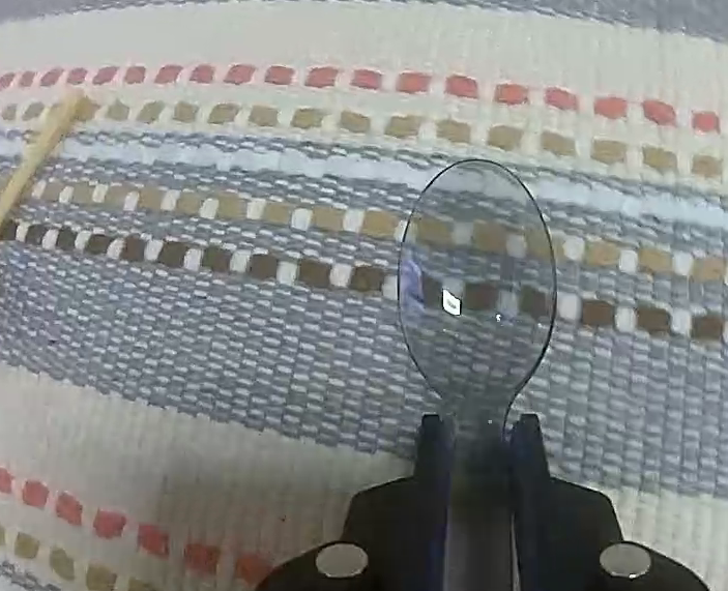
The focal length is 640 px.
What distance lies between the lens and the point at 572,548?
82 millimetres

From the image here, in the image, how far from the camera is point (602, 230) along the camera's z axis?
138 millimetres

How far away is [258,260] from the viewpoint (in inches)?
5.97

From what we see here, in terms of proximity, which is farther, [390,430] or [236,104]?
[236,104]

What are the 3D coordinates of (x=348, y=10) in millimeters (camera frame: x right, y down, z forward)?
(-7, -83, 175)

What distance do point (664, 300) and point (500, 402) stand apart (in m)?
0.043

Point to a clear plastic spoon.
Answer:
(476, 276)

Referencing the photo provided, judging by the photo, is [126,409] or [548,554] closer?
[548,554]

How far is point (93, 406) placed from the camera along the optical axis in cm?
14.8

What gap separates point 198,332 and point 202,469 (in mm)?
32

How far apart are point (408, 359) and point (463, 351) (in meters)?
0.012

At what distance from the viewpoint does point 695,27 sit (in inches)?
5.99

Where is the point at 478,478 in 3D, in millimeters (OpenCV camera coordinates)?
(23, 38, 125)

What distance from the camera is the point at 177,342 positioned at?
0.490ft

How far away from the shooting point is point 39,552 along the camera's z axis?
13.8 cm

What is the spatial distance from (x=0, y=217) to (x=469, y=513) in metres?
0.160

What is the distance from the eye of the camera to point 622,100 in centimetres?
14.8

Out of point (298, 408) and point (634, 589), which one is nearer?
point (634, 589)
